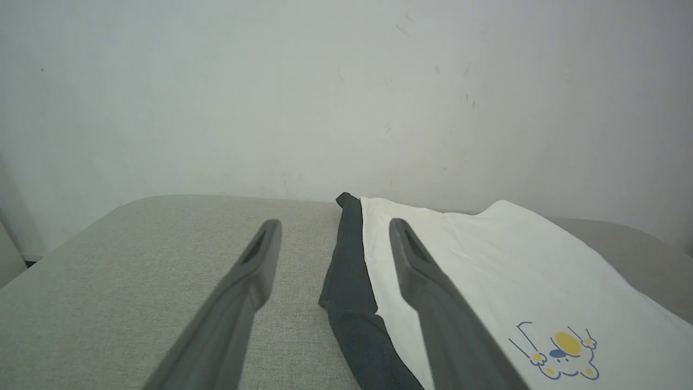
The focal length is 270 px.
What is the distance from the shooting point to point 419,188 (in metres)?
0.674

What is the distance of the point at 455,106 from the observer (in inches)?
23.29

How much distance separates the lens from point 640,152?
2.082 ft

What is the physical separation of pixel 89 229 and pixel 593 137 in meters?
1.033

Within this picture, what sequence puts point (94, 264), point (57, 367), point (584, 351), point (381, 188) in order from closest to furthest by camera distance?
point (57, 367) → point (584, 351) → point (94, 264) → point (381, 188)

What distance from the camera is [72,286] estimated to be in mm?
283

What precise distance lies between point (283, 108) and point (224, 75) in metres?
0.138

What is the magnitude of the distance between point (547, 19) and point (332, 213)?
23.17 inches

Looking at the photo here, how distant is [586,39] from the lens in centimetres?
53.4

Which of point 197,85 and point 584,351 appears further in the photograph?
point 197,85

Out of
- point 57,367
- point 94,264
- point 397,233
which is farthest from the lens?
point 94,264

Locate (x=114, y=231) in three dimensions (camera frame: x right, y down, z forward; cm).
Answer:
(-34.3, 6.5, 38.5)

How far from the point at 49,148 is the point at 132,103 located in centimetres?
27.4

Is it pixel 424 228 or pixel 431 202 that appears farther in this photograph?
pixel 431 202

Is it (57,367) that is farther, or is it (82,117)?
(82,117)

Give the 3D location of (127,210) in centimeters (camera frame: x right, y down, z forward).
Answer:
(-37.3, 3.8, 44.6)

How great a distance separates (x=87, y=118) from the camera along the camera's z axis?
59.2cm

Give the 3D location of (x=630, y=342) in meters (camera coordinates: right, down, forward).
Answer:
(0.285, 0.155, 0.247)

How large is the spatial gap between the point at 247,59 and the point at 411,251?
58.7 cm

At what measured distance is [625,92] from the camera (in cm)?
57.6

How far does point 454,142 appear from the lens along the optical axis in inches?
24.58

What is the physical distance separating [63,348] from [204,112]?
490 millimetres

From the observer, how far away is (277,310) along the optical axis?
0.264m
